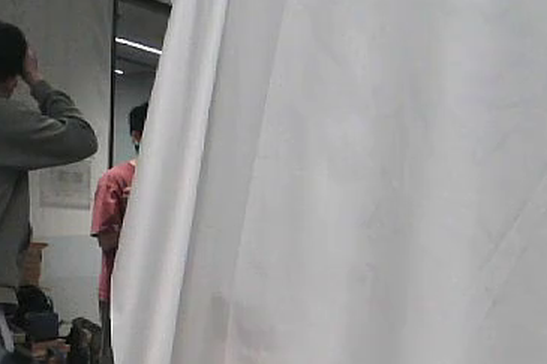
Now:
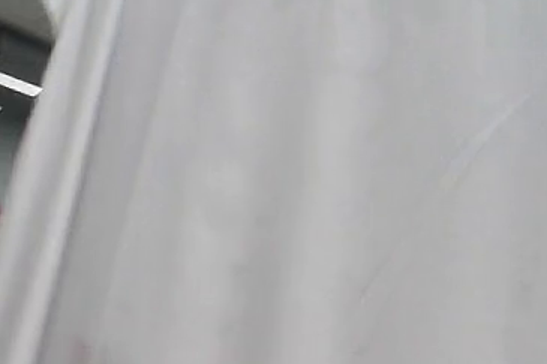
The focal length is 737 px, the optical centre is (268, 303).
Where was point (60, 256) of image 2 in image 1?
[192, 216]
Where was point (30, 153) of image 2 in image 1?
[157, 118]
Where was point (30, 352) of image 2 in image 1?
[172, 309]
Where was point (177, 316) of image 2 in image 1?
[307, 267]
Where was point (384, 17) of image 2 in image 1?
out of view
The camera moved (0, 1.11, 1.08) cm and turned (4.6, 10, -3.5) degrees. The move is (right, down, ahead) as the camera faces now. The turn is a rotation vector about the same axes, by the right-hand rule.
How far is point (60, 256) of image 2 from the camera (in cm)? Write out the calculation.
Same point in image 1: (192, 216)
Lens distortion: small
With the camera's turn undone = (192, 216) rotated by (-4.6, -10, 3.5) degrees = (63, 265)
Shift in y = 265 - 256 = 9 px, too small to triangulate
Estimated depth ≈ 95.3 cm
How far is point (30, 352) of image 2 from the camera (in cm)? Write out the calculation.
Same point in image 1: (172, 309)
Lens distortion: small
With the camera's turn undone = (172, 309) rotated by (-4.6, -10, 3.5) degrees = (34, 360)
Shift in y = 360 - 352 = 8 px, too small to triangulate
Estimated depth ≈ 96.7 cm
